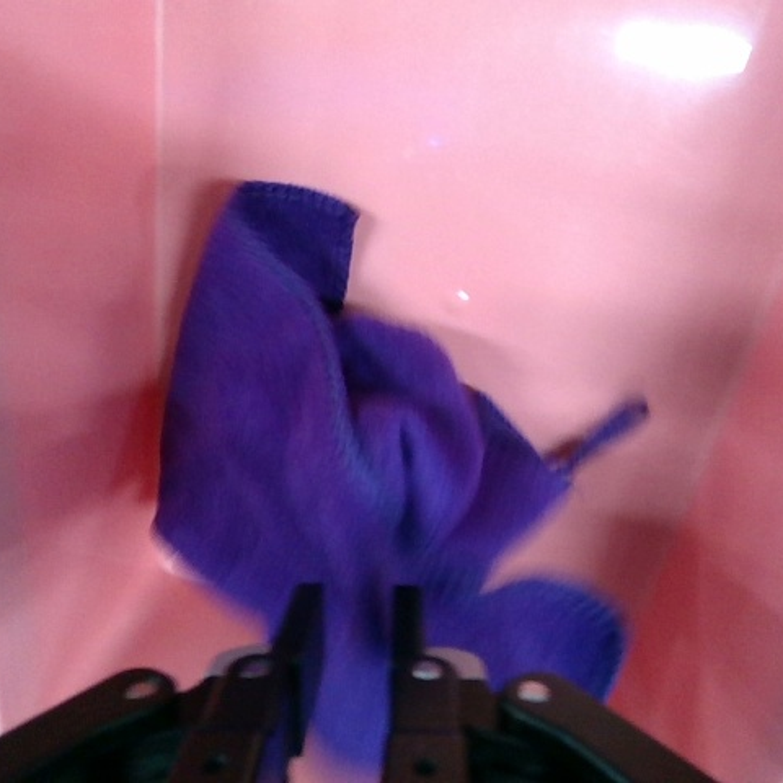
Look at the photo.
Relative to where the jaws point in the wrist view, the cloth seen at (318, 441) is 4.4 centimeters up.
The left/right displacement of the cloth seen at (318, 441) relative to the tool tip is 1.3 centimeters to the left.
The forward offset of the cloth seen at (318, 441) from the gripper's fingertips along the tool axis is 2.1 centimeters.
